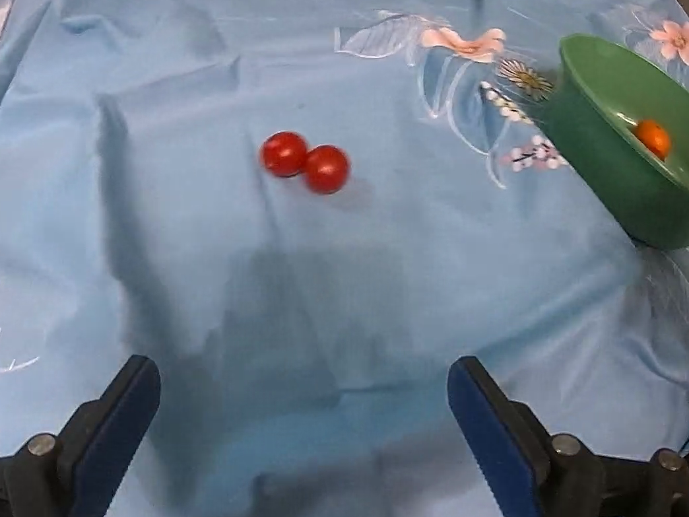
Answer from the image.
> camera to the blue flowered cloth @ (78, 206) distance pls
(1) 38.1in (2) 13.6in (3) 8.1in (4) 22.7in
3
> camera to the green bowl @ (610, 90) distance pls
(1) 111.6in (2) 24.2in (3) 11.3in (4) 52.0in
3
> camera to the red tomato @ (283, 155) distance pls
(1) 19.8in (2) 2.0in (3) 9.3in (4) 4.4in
3
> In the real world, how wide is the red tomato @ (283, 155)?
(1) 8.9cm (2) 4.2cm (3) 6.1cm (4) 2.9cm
4
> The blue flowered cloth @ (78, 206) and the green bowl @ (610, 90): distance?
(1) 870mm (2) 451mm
2
